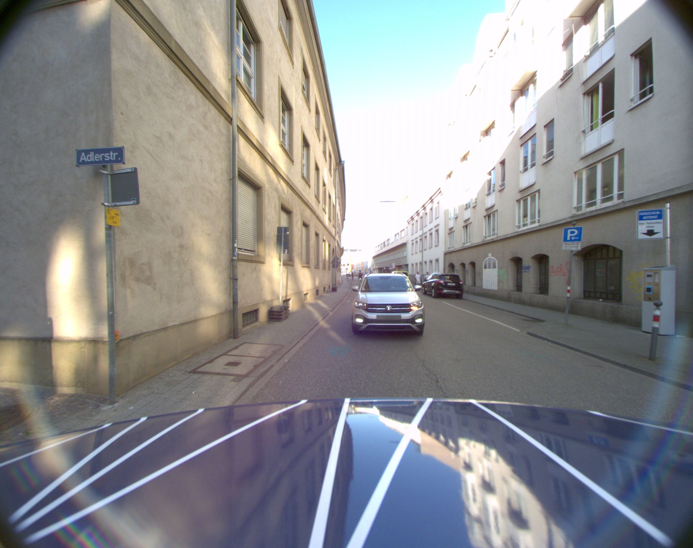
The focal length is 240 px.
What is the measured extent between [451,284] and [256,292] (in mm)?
12114

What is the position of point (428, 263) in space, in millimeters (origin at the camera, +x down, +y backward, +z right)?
(-1511, -28691, 9533)

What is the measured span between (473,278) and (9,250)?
65.8 ft

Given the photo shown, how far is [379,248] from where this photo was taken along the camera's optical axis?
65727 millimetres

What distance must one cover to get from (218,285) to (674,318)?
10725 mm

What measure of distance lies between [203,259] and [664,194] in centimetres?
1093

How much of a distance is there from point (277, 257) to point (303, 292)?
164 inches

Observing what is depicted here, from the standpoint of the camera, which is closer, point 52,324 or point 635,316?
point 52,324

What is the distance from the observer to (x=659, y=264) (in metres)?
6.18

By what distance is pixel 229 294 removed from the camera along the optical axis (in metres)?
5.52

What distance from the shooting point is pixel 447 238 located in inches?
894

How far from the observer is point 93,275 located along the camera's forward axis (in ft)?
9.66

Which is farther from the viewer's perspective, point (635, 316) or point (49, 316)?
point (635, 316)

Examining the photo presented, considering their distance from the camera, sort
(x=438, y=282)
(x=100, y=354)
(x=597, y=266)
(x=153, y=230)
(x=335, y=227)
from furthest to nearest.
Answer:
(x=335, y=227)
(x=438, y=282)
(x=597, y=266)
(x=153, y=230)
(x=100, y=354)

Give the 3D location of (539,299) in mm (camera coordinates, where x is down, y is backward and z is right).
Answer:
(983, -10589, 8341)

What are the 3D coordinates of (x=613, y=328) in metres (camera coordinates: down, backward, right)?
(1.54, -7.27, 7.92)

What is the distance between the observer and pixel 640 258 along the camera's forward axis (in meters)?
6.47

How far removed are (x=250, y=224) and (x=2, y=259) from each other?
435 cm

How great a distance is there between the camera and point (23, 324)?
308 cm

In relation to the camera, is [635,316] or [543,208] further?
[543,208]

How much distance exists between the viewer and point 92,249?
9.60 ft

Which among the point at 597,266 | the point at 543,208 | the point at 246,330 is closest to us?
the point at 246,330

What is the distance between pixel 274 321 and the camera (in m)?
7.47
